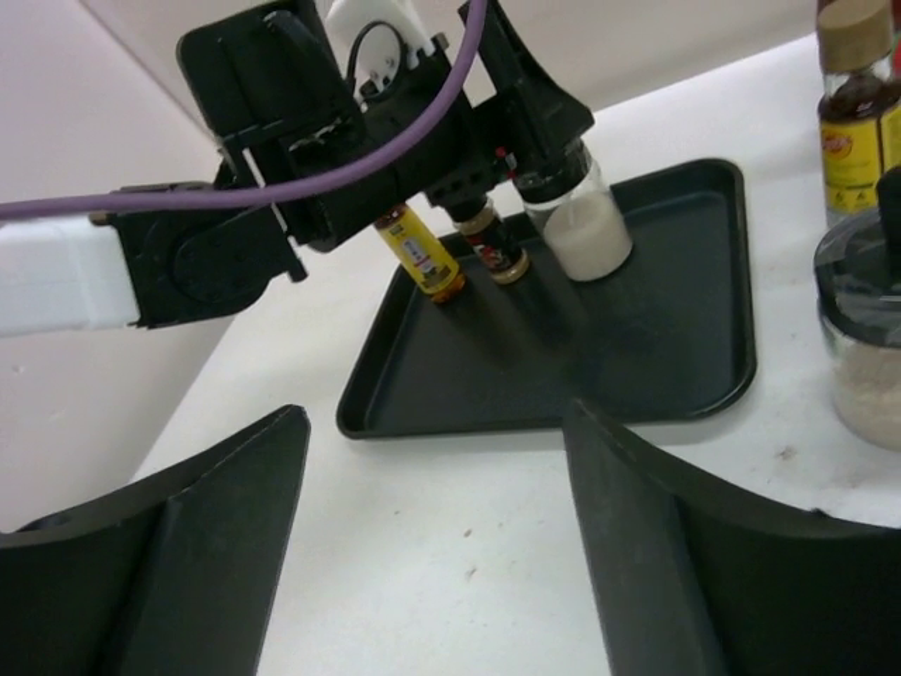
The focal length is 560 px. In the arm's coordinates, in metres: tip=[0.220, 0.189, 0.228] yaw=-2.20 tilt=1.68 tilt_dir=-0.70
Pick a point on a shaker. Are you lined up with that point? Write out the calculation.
Shaker: pixel (866, 338)
Where the gripper would land if lowered straight down: (678, 645)
Error right in the picture ≈ 0.126 m
Error up in the picture ≈ 0.063 m
Picture right, in the arm's axes = (cos(yaw), sin(yaw)) = (cos(-2.20), sin(-2.20)) = (-0.589, -0.808)
Picture up, in the arm's axes = (-sin(yaw), cos(yaw)) = (0.808, -0.589)
Move = error right * picture right + error up * picture up = 0.126 * (-0.589, -0.808) + 0.063 * (0.808, -0.589) = (-0.023, -0.139) m
Target = tip + move = (0.220, 0.189) + (-0.023, -0.139) = (0.197, 0.050) m
Length of the move = sqrt((-0.023)^2 + (-0.139)^2) = 0.141 m
Lined up (within 0.02 m)? 0.141 >= 0.02, so no
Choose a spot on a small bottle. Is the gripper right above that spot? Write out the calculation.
Small bottle: pixel (493, 248)
Where the gripper would land if lowered straight down: (678, 645)
Error right in the picture ≈ -0.049 m
Error up in the picture ≈ 0.319 m
Picture right, in the arm's axes = (cos(yaw), sin(yaw)) = (cos(-2.20), sin(-2.20)) = (-0.589, -0.808)
Picture up, in the arm's axes = (-sin(yaw), cos(yaw)) = (0.808, -0.589)
Move = error right * picture right + error up * picture up = -0.049 * (-0.589, -0.808) + 0.319 * (0.808, -0.589) = (0.287, -0.148) m
Target = tip + move = (0.220, 0.189) + (0.287, -0.148) = (0.507, 0.041) m
Length of the move = sqrt(0.287^2 + (-0.148)^2) = 0.323 m
Lined up (within 0.02 m)? 0.323 >= 0.02, so no
